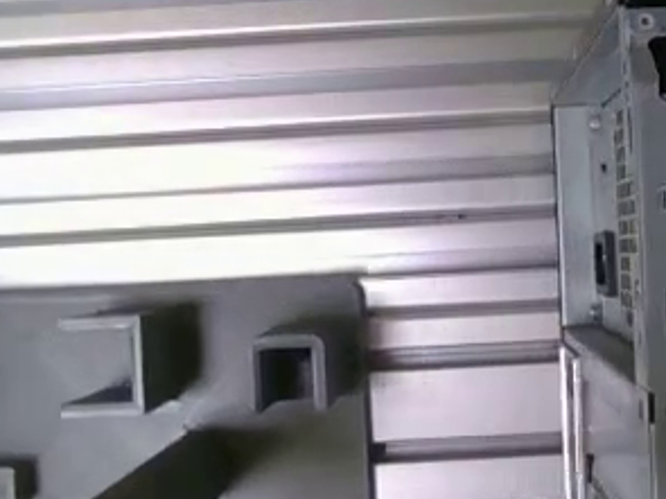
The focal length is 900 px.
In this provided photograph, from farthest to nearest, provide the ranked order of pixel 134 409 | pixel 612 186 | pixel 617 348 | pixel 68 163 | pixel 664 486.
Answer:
pixel 68 163 → pixel 134 409 → pixel 612 186 → pixel 617 348 → pixel 664 486

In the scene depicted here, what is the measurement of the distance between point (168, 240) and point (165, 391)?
6.4 centimetres

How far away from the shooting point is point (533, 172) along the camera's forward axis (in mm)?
366

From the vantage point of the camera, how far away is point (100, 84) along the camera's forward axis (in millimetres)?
393

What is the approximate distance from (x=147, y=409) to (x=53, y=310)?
7.1cm

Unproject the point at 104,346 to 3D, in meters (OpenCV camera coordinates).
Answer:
(-0.093, 0.040, 0.386)

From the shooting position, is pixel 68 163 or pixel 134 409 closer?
pixel 134 409

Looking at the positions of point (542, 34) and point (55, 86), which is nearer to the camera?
point (542, 34)

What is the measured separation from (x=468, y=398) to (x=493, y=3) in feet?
0.543

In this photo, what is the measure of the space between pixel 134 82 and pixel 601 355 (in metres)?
0.230

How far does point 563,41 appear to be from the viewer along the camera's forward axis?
1.192 ft

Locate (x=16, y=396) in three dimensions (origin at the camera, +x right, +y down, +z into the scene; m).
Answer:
(-0.130, 0.061, 0.392)

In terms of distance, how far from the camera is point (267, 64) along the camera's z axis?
38.2cm

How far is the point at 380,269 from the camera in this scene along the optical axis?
0.376m

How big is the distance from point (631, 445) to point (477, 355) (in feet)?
0.490

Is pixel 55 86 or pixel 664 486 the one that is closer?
pixel 664 486

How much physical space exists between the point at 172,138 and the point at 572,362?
0.190 m

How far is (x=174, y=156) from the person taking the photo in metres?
0.389

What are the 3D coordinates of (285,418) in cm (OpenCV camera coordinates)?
(-1.9, 7.1, 37.7)

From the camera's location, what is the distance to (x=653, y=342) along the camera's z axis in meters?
0.198

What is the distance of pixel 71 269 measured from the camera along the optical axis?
0.395 metres

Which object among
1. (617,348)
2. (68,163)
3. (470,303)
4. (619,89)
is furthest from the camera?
(68,163)

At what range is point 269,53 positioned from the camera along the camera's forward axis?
382mm
